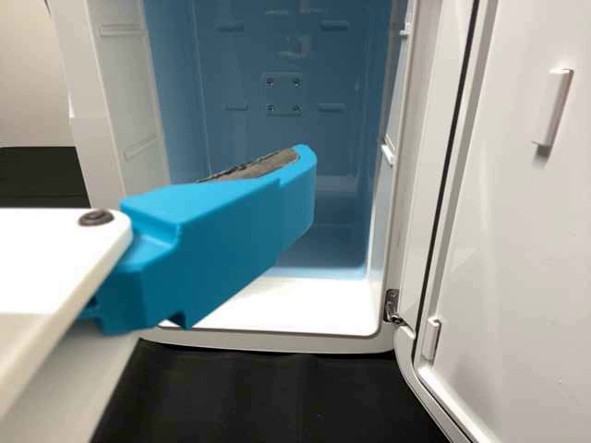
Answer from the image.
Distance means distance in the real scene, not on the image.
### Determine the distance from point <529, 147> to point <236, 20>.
362 mm.

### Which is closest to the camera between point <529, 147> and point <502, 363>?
Point <529, 147>.

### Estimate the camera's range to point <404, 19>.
275 mm.

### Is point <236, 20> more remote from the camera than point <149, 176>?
Yes.

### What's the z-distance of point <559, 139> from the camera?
189 mm.

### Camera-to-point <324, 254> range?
486 mm.

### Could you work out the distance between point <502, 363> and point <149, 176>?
304 mm.

